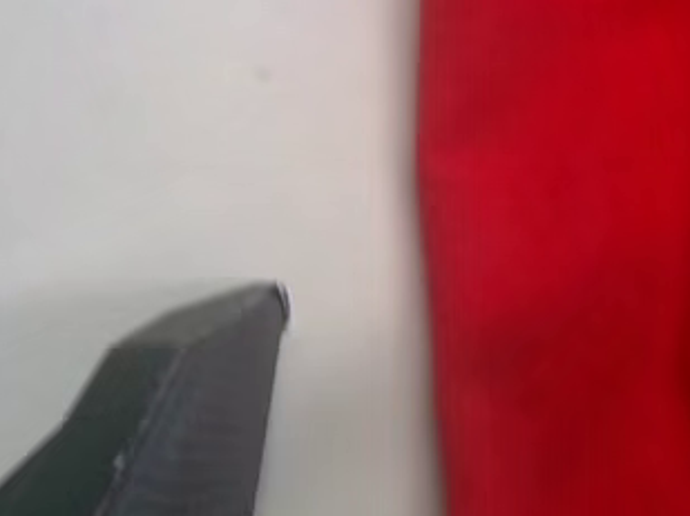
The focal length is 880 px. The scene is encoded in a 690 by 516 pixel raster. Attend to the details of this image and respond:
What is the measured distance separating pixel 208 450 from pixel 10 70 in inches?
2.22

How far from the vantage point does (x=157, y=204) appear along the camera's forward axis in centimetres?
10.9

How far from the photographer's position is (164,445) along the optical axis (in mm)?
69

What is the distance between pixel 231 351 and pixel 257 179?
3.6 cm

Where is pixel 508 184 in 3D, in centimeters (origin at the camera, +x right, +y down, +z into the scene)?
(2.0, -0.9, 10.4)

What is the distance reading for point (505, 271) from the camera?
102 millimetres

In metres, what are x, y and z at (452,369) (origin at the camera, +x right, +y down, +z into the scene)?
(0.013, 0.013, 0.104)

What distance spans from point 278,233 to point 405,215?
17 millimetres

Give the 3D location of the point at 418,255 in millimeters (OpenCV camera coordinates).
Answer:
(10, 0, 113)

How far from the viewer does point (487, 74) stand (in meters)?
0.109

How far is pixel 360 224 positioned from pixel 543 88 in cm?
2.9

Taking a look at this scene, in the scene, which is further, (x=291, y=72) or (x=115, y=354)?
(x=291, y=72)

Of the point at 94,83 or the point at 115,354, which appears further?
the point at 94,83

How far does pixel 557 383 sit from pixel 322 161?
41 millimetres

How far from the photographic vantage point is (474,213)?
103mm

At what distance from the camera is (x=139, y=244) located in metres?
0.107

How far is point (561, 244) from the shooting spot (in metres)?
0.104

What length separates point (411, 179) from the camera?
0.382 feet

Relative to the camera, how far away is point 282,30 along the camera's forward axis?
0.393 ft

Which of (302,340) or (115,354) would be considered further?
(302,340)
